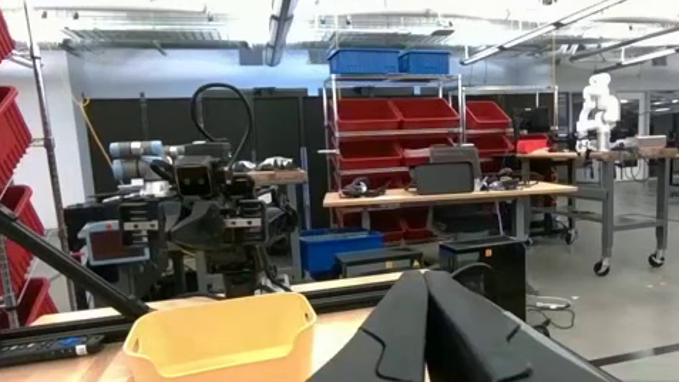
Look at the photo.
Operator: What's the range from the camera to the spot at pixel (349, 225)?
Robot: about 3.37 m
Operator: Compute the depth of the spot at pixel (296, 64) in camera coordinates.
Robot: about 5.09 m
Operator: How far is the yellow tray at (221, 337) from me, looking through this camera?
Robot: about 0.59 m
